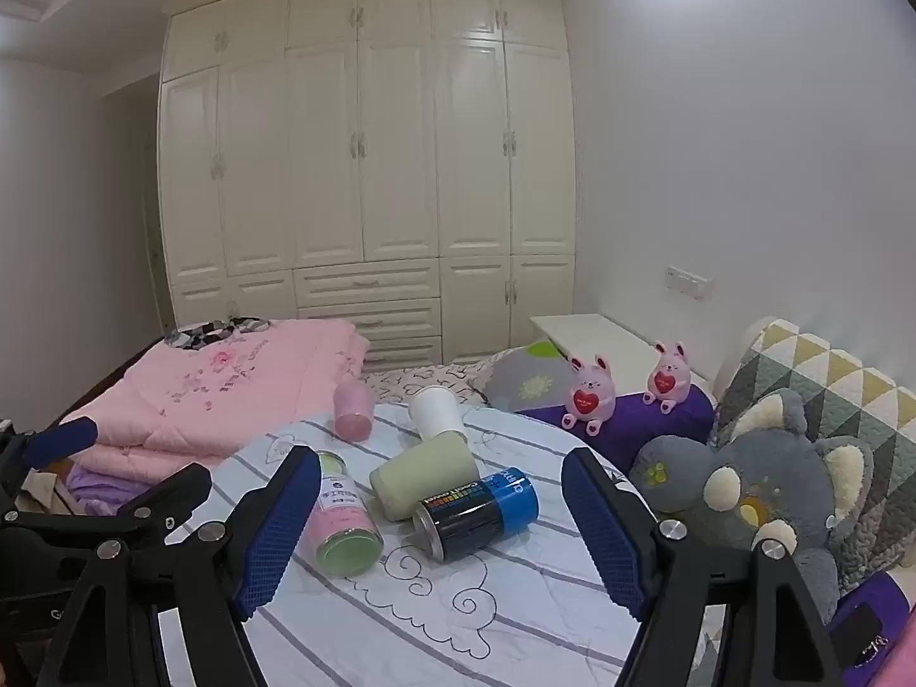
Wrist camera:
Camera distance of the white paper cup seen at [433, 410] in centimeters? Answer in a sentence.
In this image, the depth of the white paper cup seen at [433, 410] is roughly 50.6 cm.
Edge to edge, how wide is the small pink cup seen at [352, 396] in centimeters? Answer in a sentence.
From the image, the width of the small pink cup seen at [352, 396] is estimated at 5.7 cm.
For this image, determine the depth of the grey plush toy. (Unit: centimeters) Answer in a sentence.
The camera's distance to the grey plush toy comes out to 60.3 cm.
